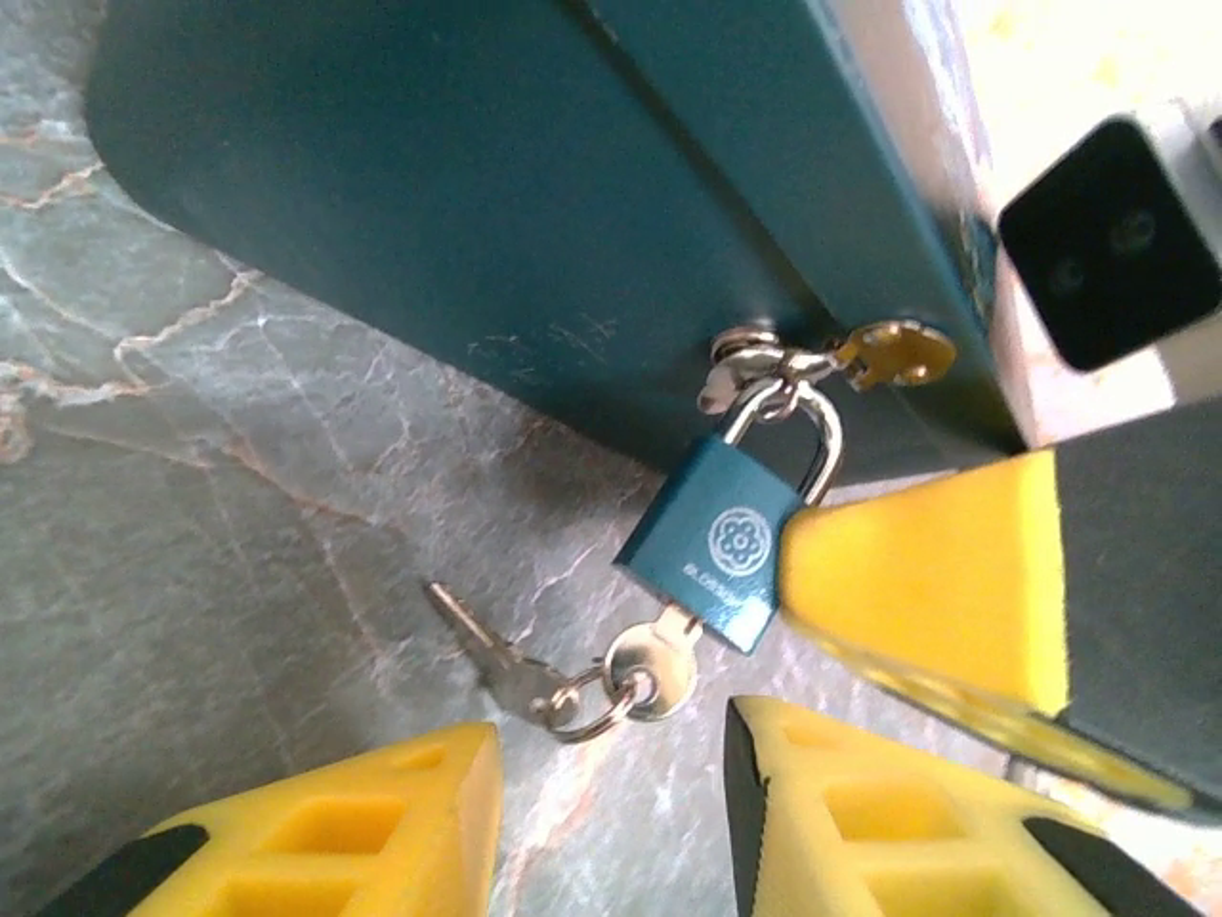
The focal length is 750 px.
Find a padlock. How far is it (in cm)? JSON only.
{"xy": [701, 545], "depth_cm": 11.1}
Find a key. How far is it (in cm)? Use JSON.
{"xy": [655, 650], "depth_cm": 11.0}
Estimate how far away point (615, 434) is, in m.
0.150
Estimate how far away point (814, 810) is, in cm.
6.6
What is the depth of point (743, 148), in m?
0.070
